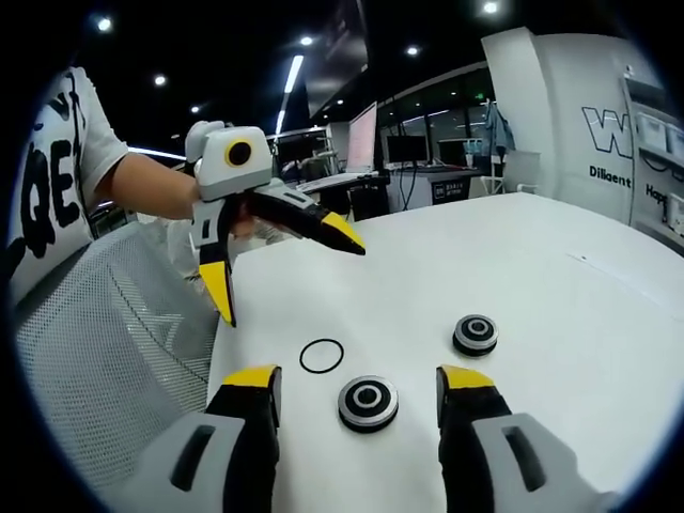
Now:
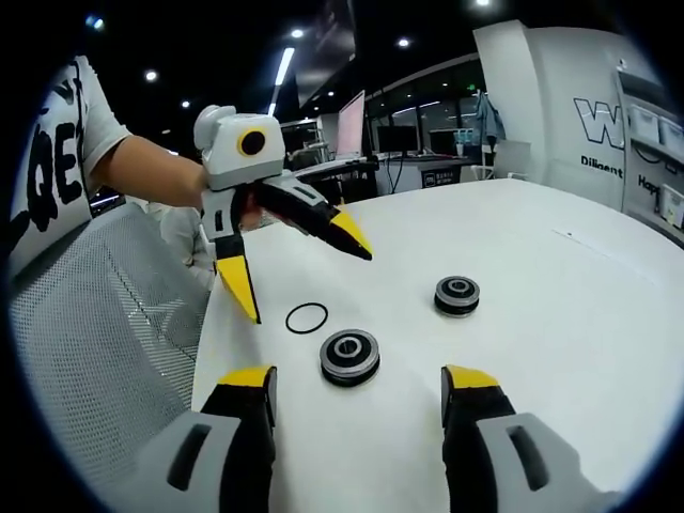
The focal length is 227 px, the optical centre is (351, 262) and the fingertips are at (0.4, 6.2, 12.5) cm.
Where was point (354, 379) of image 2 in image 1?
[373, 428]
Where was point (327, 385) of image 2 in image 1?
[346, 431]
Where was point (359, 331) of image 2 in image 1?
[378, 378]
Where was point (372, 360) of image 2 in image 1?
[391, 410]
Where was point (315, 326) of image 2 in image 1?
[331, 366]
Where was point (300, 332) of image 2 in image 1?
[315, 372]
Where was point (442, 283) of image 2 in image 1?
[462, 323]
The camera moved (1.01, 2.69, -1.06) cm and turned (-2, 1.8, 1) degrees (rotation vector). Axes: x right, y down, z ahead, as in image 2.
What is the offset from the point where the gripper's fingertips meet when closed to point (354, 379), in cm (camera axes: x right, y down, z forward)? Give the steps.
In image 1: (373, 428)
Lens distortion: too large to triangulate
Depth by eye ≈ 13.4 cm
Right of the camera ≈ 0.2 cm
Down from the camera ≈ 7.6 cm
Offset = (right, down, depth) - fingertips = (0.2, 7.6, 13.4) - (0.4, 6.2, 12.5) = (-0.2, 1.4, 0.9) cm
If I closed now, would that point be between the fingertips? maybe
